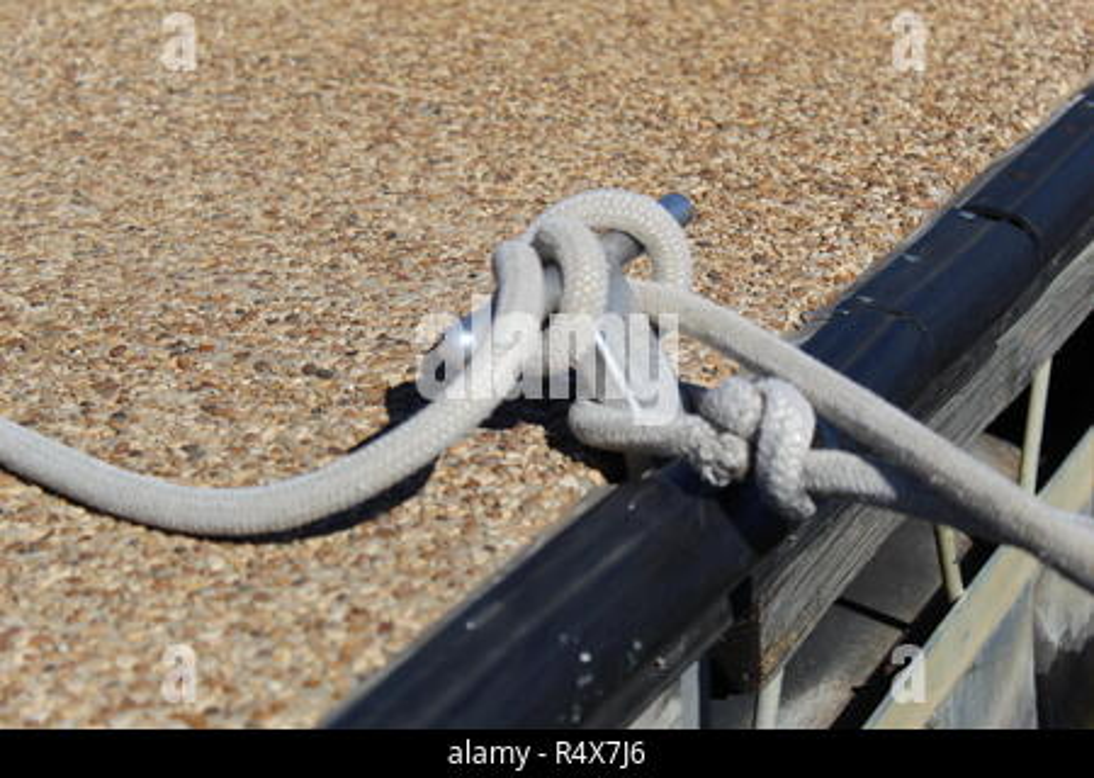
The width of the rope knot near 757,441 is 6 centimeters.
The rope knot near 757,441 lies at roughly 83 centimeters from the camera.
